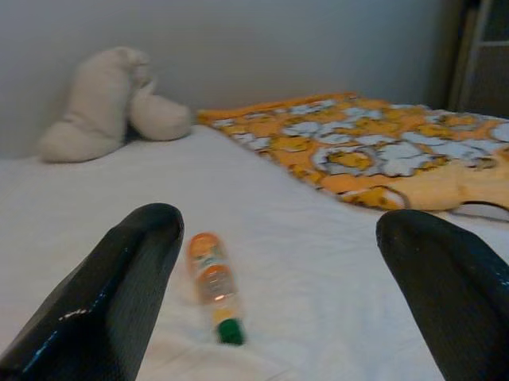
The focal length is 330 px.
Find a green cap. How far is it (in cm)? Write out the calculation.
Location: (231, 332)
Opposite edges: (217, 332), (242, 332)
Span in pixels = 242 - 217 = 25 px
True span ~ 2.9 cm
Depth = focal length * true span / span in pixels = 330 * 2.9 / 25 = 38.3 cm
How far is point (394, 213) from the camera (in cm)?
10.0
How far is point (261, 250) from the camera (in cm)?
52.9
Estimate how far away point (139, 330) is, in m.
0.075
